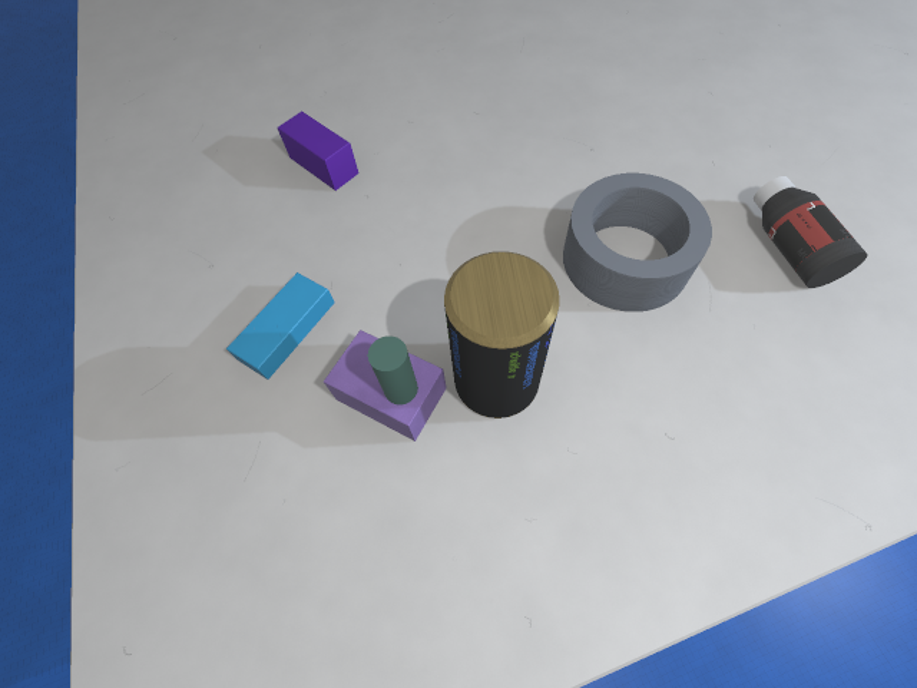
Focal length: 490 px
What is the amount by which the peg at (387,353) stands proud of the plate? around 5.6 centimetres
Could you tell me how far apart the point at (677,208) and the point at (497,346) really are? around 23.7 centimetres
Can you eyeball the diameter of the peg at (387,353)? around 2.4 centimetres
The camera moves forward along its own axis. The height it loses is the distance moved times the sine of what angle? around 62°
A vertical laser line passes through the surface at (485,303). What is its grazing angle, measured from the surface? around 90°
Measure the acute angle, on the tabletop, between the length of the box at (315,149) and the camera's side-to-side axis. around 42°
